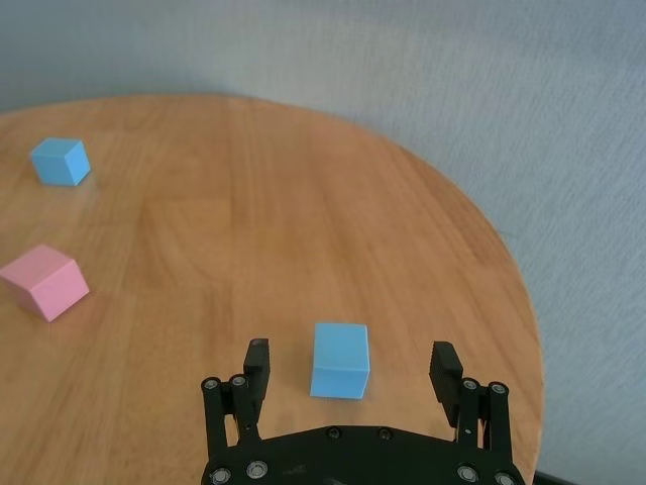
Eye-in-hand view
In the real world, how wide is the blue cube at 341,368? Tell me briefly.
Approximately 1.1 inches.

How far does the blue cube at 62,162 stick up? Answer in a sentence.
Its top is 1.2 inches up.

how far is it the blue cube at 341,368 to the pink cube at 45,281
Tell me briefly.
Around 7.1 inches, point to point.

